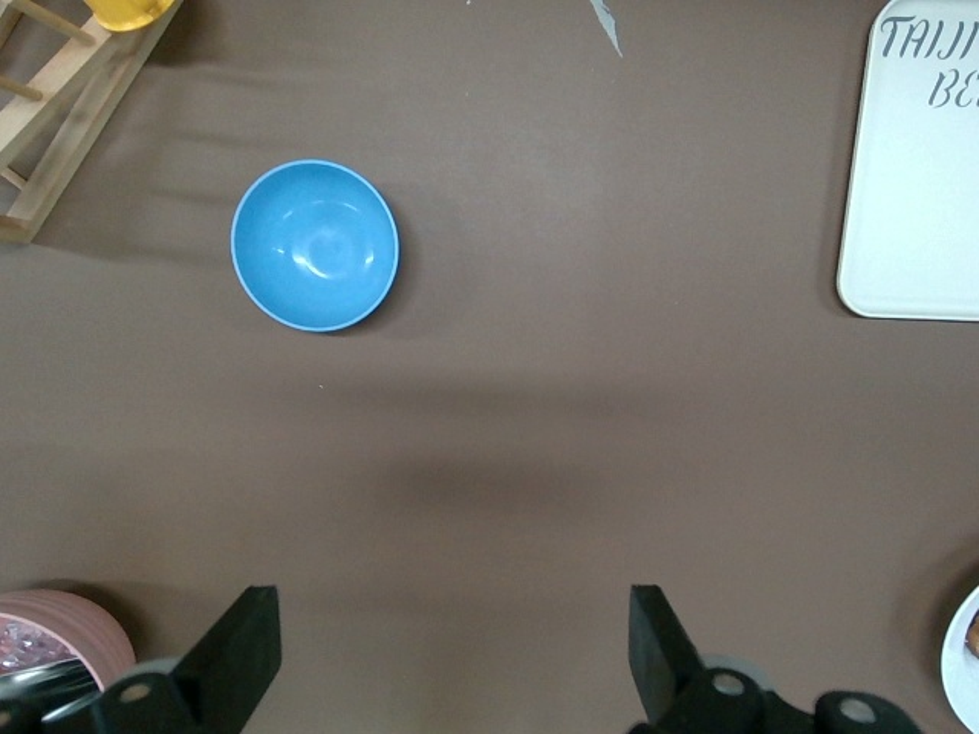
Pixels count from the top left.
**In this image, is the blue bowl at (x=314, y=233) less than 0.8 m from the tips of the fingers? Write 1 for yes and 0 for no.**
1

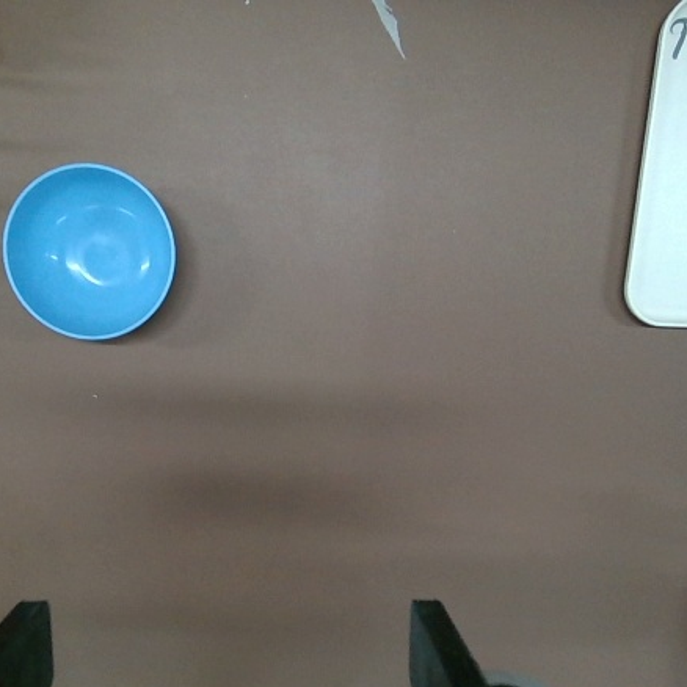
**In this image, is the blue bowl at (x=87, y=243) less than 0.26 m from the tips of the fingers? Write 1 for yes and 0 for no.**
0

